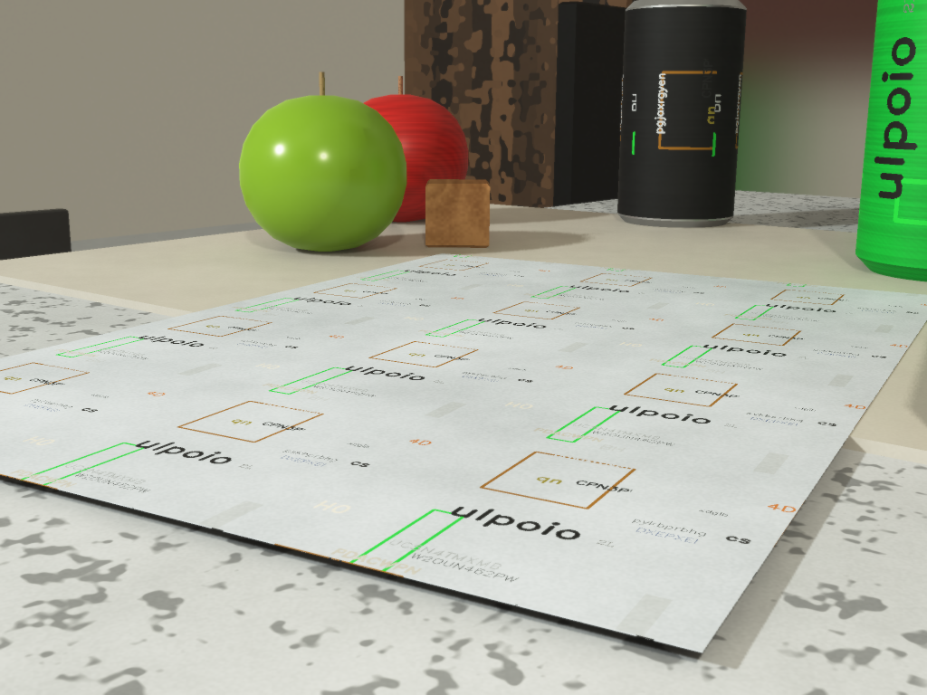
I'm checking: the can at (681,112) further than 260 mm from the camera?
Yes
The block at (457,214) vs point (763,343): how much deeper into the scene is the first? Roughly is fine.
193 mm.
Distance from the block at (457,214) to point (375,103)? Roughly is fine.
They're about 117 mm apart.
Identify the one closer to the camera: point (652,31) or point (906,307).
point (906,307)
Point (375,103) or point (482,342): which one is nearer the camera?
Closer: point (482,342)
